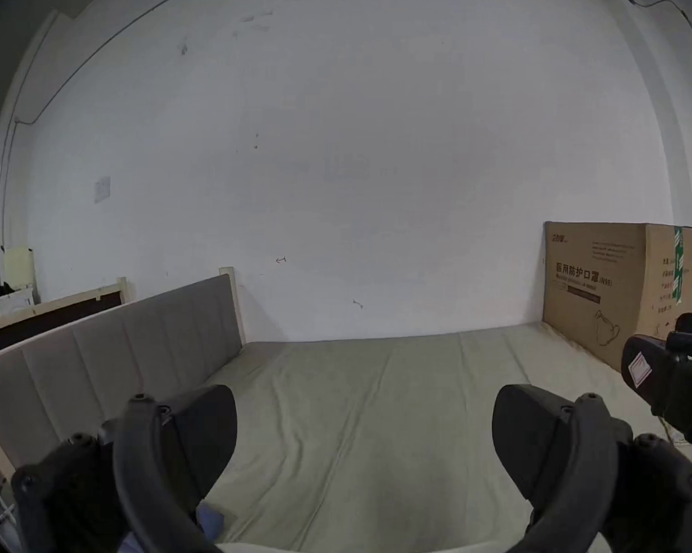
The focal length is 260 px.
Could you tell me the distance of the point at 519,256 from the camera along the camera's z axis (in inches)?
40.40

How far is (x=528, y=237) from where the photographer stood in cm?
100.6

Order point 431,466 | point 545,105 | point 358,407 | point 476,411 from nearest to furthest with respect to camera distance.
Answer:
point 431,466 → point 476,411 → point 358,407 → point 545,105

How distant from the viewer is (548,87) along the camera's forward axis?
0.823 metres

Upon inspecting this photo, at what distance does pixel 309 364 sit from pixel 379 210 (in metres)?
0.686

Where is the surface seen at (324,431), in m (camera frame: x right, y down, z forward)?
(-0.059, 0.387, 0.574)

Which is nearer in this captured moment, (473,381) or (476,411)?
(476,411)

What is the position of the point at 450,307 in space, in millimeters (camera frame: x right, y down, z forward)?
(468, 139, 1096)

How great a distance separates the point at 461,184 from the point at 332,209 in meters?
0.573

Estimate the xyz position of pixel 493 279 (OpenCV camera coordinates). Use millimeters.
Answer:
(670, 15, 1056)

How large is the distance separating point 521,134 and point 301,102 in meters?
1.043

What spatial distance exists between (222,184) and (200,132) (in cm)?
34.4

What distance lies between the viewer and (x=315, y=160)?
1056 millimetres

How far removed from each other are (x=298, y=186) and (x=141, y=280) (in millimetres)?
1101

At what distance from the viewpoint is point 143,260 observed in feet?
3.995

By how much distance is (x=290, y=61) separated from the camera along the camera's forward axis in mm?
971

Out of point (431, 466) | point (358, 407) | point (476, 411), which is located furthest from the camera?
point (358, 407)

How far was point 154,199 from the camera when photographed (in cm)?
115.7

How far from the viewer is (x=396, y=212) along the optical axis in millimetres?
1059

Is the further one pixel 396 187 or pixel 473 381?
pixel 396 187

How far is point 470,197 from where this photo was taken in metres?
1.011

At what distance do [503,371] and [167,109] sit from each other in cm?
203.3

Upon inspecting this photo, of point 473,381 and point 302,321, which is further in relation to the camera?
point 302,321
